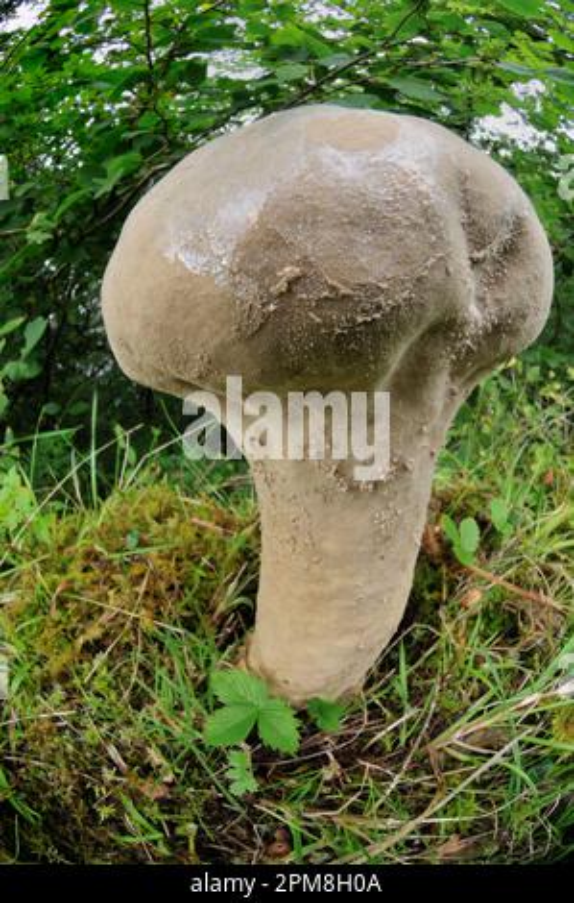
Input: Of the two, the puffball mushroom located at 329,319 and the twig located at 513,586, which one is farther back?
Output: Looks like the twig.
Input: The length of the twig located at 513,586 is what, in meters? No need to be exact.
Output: About 0.03 meters, I think.
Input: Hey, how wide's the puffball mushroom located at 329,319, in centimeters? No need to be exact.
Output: Around 9 centimeters across.
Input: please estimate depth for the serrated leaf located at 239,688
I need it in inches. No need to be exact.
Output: I'd say 12 inches.
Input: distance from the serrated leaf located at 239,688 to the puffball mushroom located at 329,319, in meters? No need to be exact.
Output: About 0.11 meters, straight-line.
